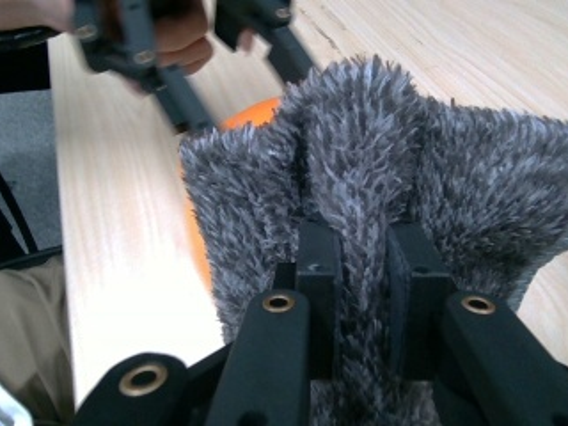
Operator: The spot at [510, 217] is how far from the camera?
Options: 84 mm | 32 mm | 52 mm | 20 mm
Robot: 84 mm
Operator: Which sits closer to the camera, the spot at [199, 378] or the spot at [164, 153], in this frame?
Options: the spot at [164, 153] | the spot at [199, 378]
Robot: the spot at [199, 378]
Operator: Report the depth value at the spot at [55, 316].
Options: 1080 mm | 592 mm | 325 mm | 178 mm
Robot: 325 mm
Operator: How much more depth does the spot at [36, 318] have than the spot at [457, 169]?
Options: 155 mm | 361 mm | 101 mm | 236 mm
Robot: 236 mm
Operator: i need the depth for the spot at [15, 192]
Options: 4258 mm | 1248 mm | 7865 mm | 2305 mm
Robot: 1248 mm
